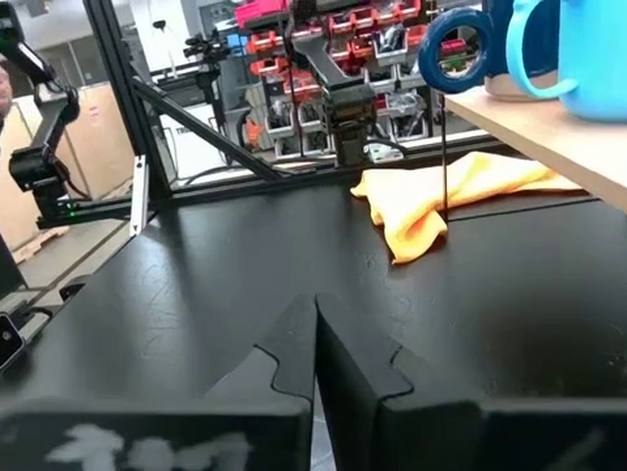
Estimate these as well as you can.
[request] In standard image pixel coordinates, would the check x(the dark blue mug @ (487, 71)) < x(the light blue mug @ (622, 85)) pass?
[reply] yes
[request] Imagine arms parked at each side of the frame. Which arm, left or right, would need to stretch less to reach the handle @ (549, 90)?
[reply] right
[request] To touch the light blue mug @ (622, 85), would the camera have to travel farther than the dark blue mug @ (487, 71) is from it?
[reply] no
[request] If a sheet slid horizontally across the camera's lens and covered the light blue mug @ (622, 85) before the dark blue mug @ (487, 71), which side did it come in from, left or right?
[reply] right
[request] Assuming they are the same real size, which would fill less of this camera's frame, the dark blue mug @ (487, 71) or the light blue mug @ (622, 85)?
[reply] the dark blue mug
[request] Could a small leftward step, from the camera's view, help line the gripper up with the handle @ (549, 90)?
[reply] no
